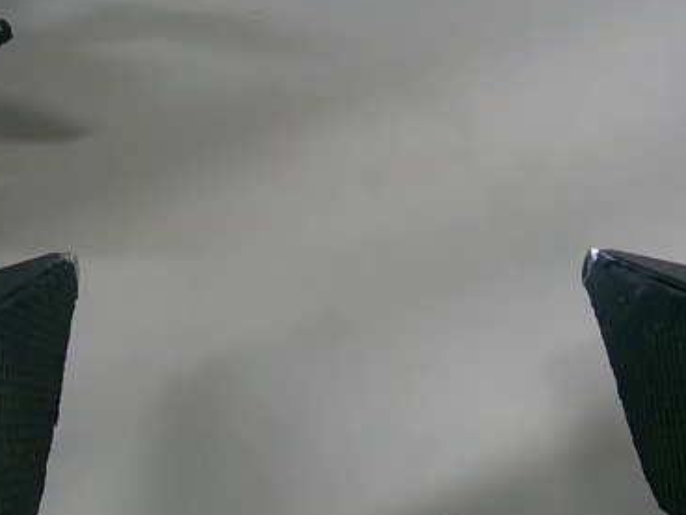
How far is point 348,145 from me, looking through this camera, in millimetres? Digits only.
182
how far away is point 506,246 from the camera in this shot
I need it in millimetres. Digits only.
160
Checking: how far is point 292,264 from my camera right now, in millimetres? Digits only.
160
which of point 411,482 and point 218,170 does the camera see from farther away
point 218,170
Judging from the image, how far is point 45,168 from point 370,105, in millimetres? Digits only.
86
Would you say point 45,168 lies more than 350 millimetres from where the camera is?
no
Estimate the distance from the camera to point 370,105. I need it in millimetres. Digits only.
192
Judging from the image, how far is point 292,264 from point 348,145, in millimetres? Digits only.
39
